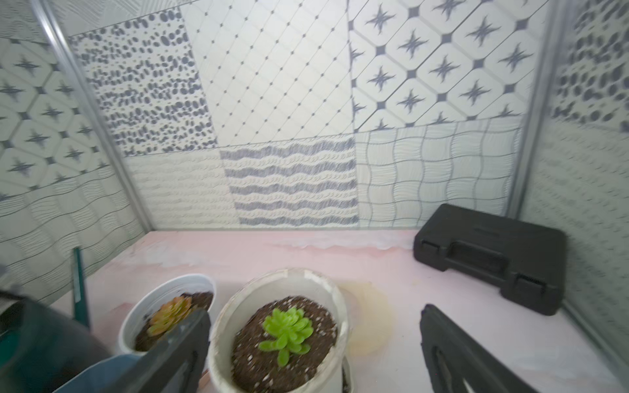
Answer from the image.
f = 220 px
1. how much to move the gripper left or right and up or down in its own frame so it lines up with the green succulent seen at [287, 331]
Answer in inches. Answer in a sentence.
To line the gripper up with the green succulent seen at [287, 331] in its own frame, it should move 1.2 in left and 6.9 in down.
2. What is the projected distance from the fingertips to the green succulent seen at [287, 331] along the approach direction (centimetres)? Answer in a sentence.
Along where the gripper points, the separation between its tips and the green succulent seen at [287, 331] is 10.6 cm.
